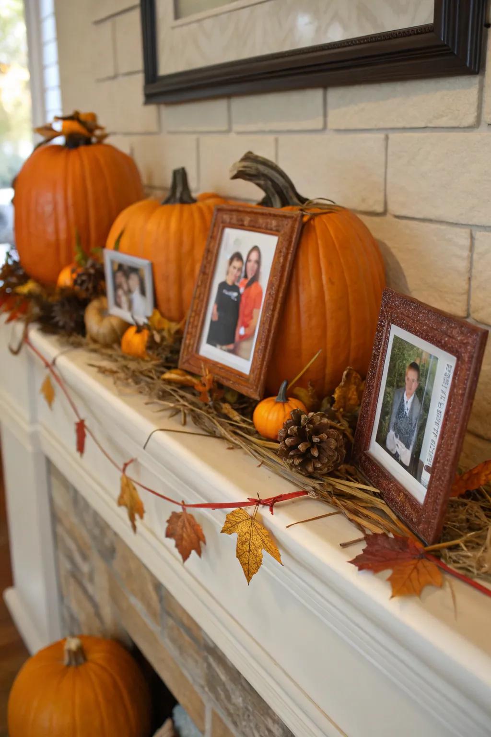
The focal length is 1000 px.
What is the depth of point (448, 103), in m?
1.106
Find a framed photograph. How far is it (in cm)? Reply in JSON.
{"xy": [240, 295], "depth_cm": 118.6}
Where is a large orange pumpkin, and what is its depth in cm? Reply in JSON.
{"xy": [321, 287], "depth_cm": 113.5}
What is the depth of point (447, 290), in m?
1.158
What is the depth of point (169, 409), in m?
1.206
